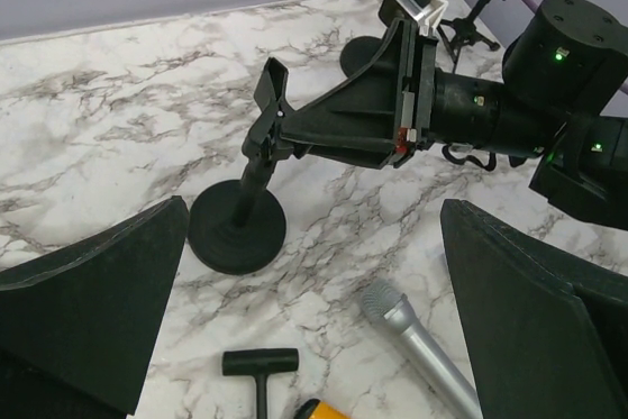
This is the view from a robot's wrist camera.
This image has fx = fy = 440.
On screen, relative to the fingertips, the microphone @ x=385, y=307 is lower.
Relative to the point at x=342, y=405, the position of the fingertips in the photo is higher.
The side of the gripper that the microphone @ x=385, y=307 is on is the right.
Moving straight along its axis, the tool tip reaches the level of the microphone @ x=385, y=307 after 9.0 cm.
